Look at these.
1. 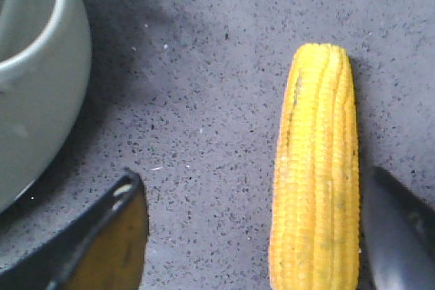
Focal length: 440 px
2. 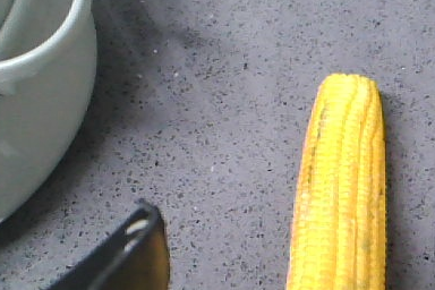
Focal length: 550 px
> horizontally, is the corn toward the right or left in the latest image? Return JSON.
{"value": "right"}
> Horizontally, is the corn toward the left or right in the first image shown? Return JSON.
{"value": "right"}
